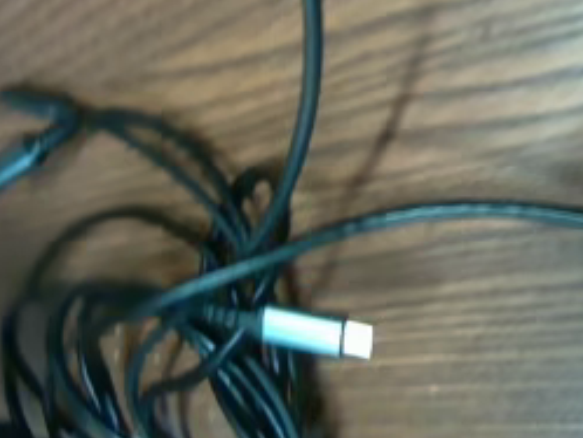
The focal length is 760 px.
**Question:** I need the actual distance from the surface at x=488, y=38 to the surface at x=127, y=350, not the on-screen one. Report lengths in inches.
**Answer:** Around 7.2 in

**Question:** distance from camera to the surface at x=485, y=186 (inches)?
**Answer:** Around 7.8 in

**Question:** What's the camera's distance to the surface at x=488, y=38 (inches)?
**Answer:** Around 7.3 in

**Question:** Nearer to camera: the surface at x=85, y=22, or the surface at x=8, y=272?
**Answer:** The surface at x=85, y=22

**Question:** Camera-wise, the surface at x=127, y=350 or the surface at x=235, y=153, which is closer?
**Answer:** The surface at x=235, y=153

**Question:** What distance separates the surface at x=136, y=125 from the camera (inches)?
**Answer:** Around 10.5 in

